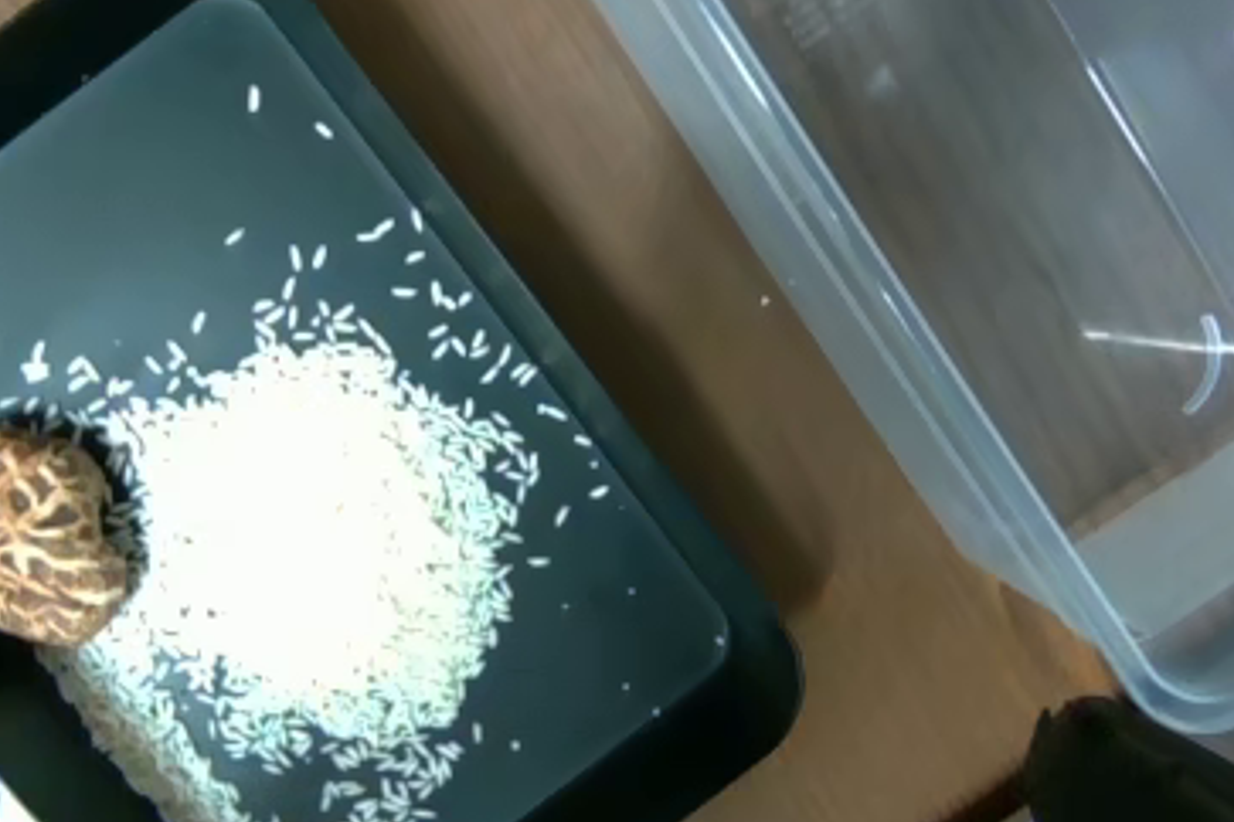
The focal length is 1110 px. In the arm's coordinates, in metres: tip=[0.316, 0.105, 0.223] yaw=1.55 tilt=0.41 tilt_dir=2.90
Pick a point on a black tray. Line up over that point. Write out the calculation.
Black tray: at (18, 222)
Spot straight below the gripper: (436, 443)
Error right in the picture ≈ -0.118 m
Error up in the picture ≈ 0.064 m
Picture right, in the arm's axes = (cos(yaw), sin(yaw)) = (cos(1.55), sin(1.55)) = (0.021, 1.000)
Picture up, in the arm's axes = (-sin(yaw), cos(yaw)) = (-1.000, 0.021)
Move = error right * picture right + error up * picture up = -0.118 * (0.021, 1.000) + 0.064 * (-1.000, 0.021) = (-0.066, -0.117) m
Target = tip + move = (0.316, 0.105) + (-0.066, -0.117) = (0.250, -0.012) m
Length of the move = sqrt((-0.066)^2 + (-0.117)^2) = 0.134 m
Lined up to begin with (within 0.02 m)? 0.134 >= 0.02, so no
